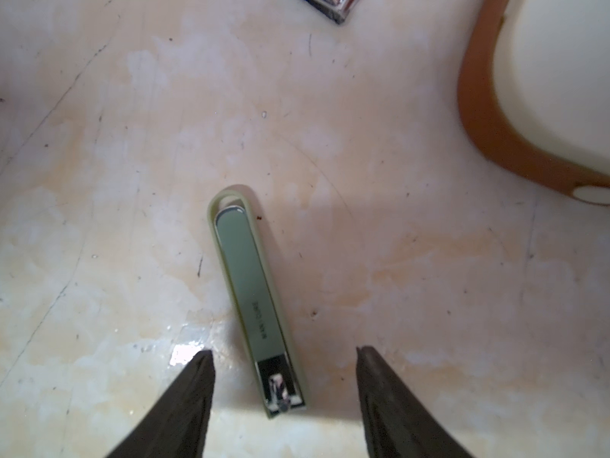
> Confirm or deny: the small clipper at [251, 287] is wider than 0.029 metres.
No.
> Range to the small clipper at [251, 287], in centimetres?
11.0 centimetres.
